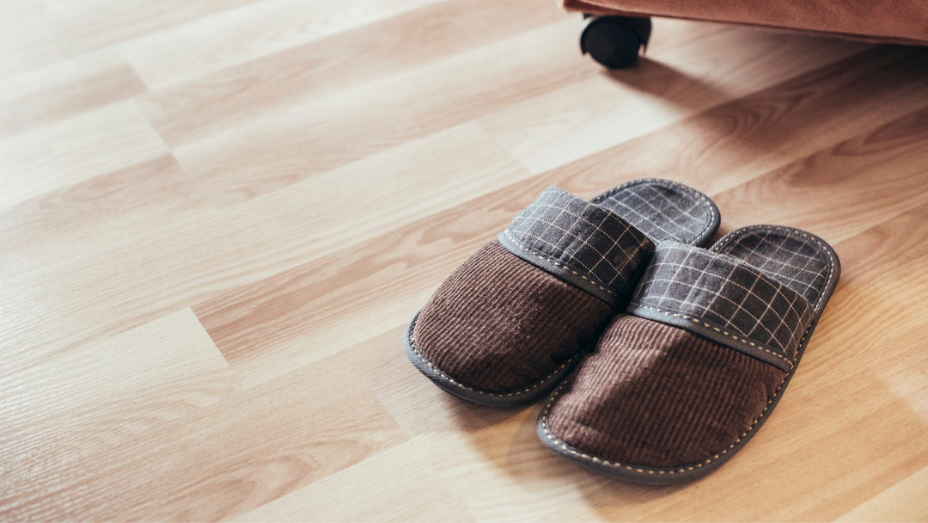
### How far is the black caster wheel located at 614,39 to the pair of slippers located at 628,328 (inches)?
13.4 in

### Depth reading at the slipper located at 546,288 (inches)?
24.7 in

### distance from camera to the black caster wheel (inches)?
34.2 in

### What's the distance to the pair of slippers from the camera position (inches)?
24.2 in

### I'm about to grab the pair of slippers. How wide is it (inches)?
9.7 in

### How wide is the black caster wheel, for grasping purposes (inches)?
2.3 in

